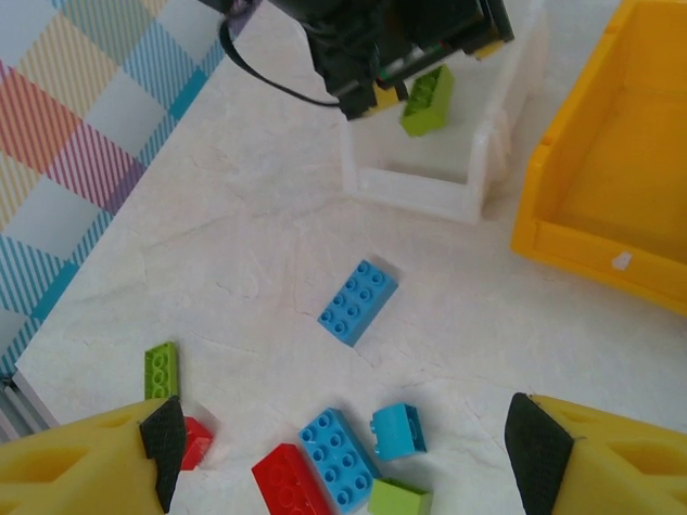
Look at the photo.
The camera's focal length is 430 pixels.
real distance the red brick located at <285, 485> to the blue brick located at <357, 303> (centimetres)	14
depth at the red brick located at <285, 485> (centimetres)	30
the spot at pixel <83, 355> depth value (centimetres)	47
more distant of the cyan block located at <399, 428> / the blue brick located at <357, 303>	blue brick
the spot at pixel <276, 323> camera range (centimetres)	38
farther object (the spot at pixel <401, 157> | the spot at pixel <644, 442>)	spot at pixel <401, 157>
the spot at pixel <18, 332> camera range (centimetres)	56
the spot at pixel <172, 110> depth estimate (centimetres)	64
